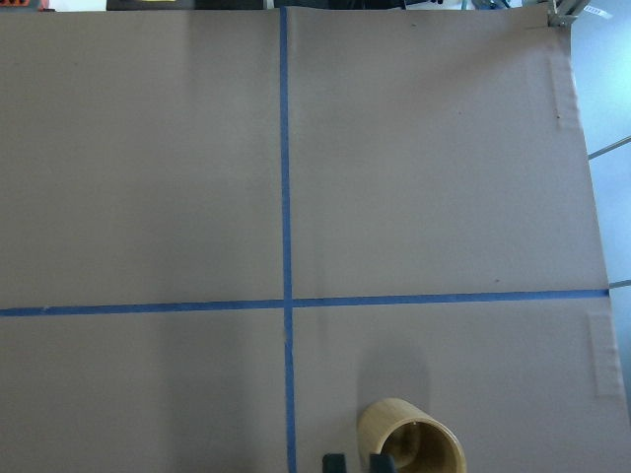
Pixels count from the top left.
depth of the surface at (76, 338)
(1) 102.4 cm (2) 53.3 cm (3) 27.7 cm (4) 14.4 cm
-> 2
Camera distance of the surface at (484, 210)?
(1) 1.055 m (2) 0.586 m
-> 2
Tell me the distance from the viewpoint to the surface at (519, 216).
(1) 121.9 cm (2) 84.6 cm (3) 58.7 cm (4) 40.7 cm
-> 3
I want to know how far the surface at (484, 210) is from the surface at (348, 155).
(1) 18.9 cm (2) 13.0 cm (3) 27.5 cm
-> 1
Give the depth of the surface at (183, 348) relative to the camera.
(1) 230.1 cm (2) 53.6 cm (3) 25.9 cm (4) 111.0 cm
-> 2
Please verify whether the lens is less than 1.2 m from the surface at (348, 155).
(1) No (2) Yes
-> 2
